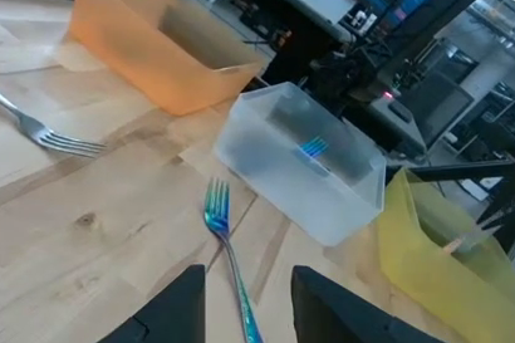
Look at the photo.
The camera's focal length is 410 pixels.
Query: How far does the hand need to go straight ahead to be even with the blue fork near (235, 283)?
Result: The blue fork near (235, 283) is 16.8 centimetres ahead.
